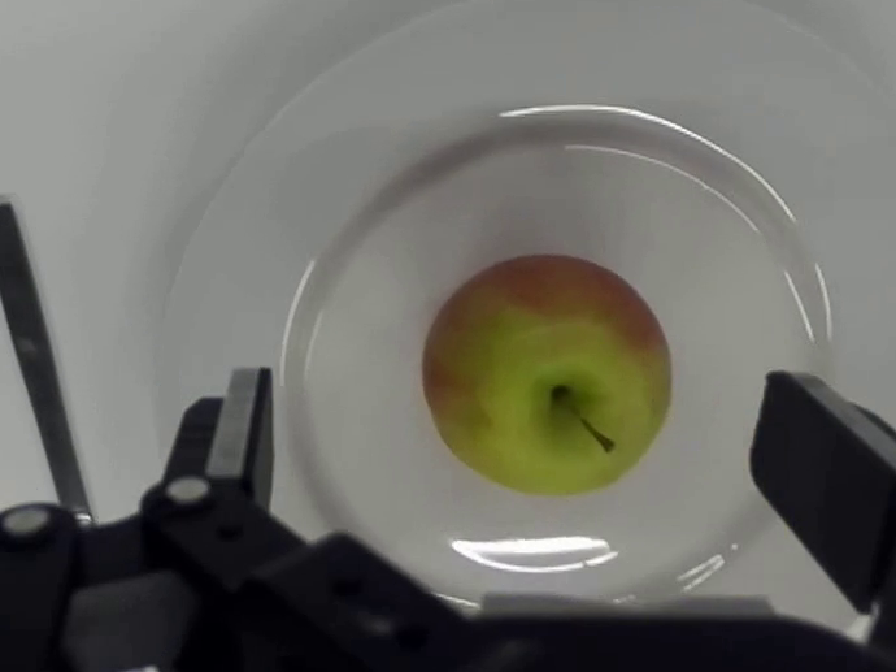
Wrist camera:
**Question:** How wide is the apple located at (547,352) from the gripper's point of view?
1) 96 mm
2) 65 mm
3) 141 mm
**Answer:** 2

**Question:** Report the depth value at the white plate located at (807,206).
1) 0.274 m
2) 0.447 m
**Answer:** 1

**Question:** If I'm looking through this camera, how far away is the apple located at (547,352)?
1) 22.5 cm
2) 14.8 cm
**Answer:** 1

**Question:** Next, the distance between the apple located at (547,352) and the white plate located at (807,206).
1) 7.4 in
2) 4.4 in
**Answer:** 2

